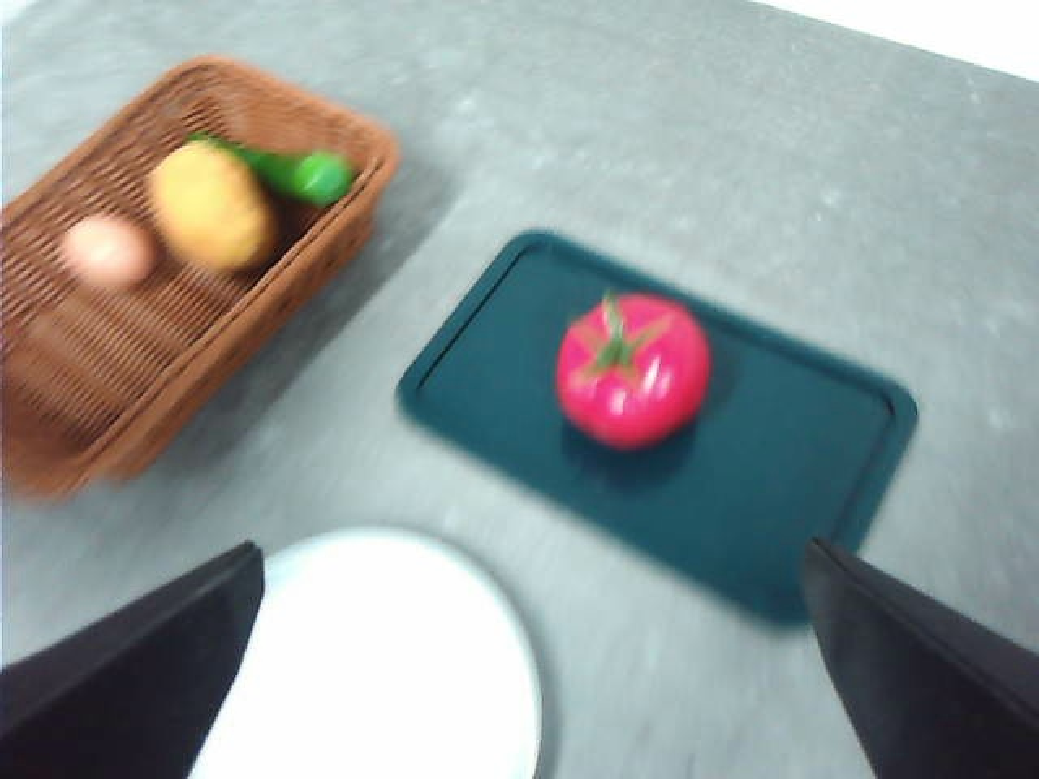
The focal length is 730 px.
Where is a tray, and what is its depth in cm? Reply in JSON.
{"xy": [778, 471], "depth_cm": 39.6}
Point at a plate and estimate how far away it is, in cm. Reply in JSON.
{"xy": [390, 664], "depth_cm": 36.7}
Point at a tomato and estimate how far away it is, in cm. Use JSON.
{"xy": [632, 372], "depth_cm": 35.9}
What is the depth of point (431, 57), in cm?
57.9
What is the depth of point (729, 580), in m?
0.371
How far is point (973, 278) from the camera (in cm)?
44.6
